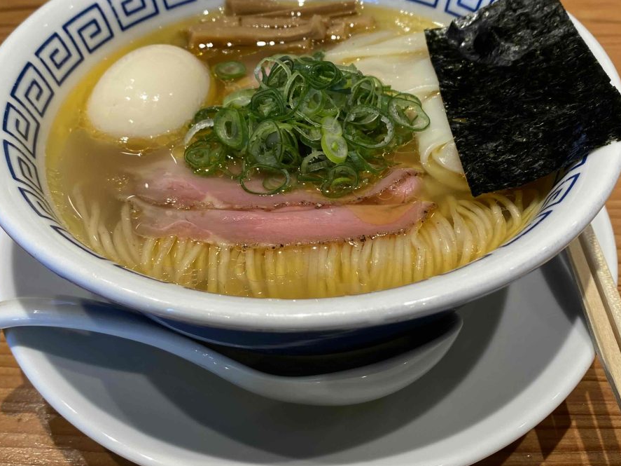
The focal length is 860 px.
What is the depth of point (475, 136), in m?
0.299
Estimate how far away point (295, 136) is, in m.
0.306
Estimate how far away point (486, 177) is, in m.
0.283
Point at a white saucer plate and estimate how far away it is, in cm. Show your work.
Location: (296, 439)
Edge pixels: (48, 402), (580, 378)
Span in pixels = √((580 - 48)² + (402 - 378)²) = 533 px
True span ≈ 15.9 cm
Distance from the camera = focal length × true span / span in pixels = 860 × 15.9 / 533 = 25.7 cm
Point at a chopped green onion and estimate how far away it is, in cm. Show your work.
Location: (303, 127)
Edge pixels: (184, 139), (426, 116)
Span in pixels = √((426 - 184)² + (139 - 116)²) = 243 px
True span ≈ 8.9 cm
Distance from the camera = focal length × true span / span in pixels = 860 × 8.9 / 243 = 31.5 cm
